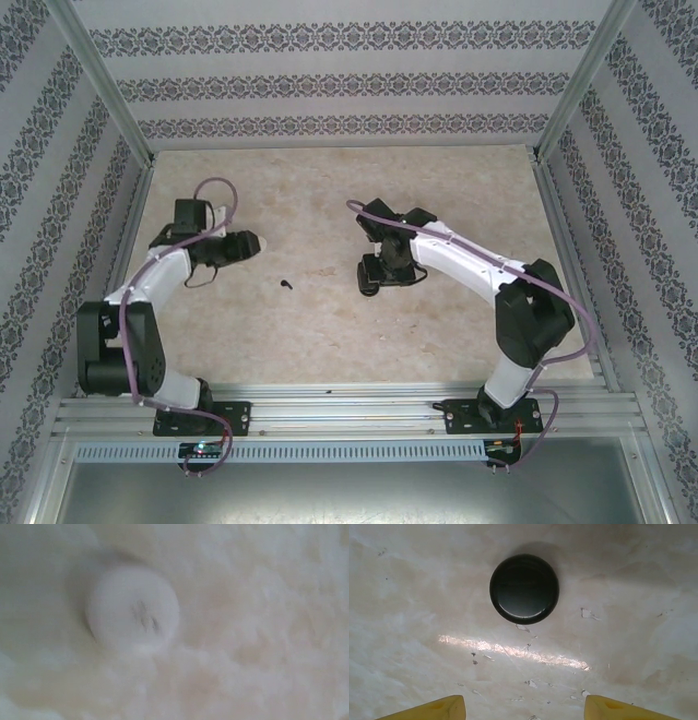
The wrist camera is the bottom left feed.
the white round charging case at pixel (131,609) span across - 0.047 meters
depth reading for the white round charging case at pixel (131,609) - 0.160 meters
